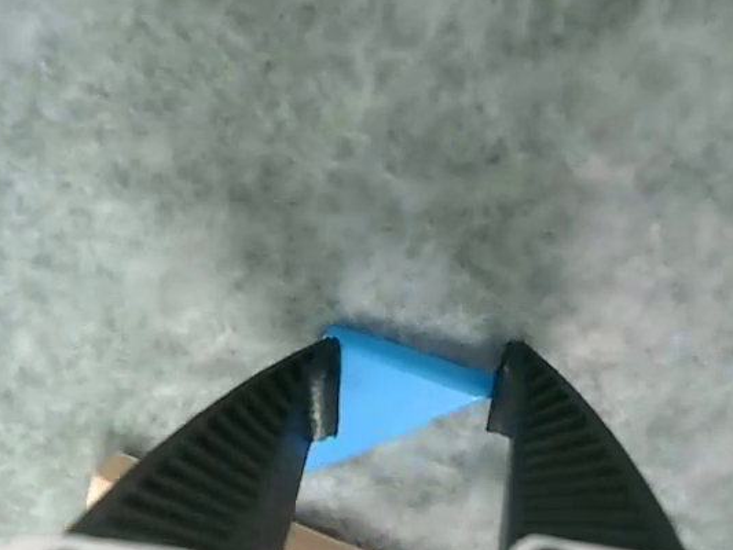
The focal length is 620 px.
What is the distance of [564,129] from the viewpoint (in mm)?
97

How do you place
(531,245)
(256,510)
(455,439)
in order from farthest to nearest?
(455,439), (531,245), (256,510)

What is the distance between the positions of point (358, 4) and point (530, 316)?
0.200 ft

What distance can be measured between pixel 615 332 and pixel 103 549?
0.087m

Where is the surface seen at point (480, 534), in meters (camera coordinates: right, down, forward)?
(0.025, 0.056, 0.138)

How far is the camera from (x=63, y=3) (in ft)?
0.341

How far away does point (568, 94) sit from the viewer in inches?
3.73

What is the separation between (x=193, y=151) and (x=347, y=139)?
0.029 meters

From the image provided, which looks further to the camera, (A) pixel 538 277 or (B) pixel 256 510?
(A) pixel 538 277

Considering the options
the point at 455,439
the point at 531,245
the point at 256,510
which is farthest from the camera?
the point at 455,439

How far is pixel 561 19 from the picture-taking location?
9.0cm

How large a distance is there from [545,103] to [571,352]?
0.046m

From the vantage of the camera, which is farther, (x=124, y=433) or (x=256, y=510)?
(x=124, y=433)

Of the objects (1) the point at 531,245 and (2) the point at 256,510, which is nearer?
(2) the point at 256,510

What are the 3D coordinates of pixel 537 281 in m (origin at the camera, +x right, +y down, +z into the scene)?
(0.030, 0.001, 0.110)

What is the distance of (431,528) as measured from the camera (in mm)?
140

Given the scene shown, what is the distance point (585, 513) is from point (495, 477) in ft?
0.160

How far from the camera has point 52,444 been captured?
0.150m

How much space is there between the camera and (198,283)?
0.123 metres

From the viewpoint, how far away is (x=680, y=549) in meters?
0.078

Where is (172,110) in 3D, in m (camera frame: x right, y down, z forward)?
(-0.034, -0.029, 0.108)

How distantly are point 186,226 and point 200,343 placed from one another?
1.02 inches

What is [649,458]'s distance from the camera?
12.3cm
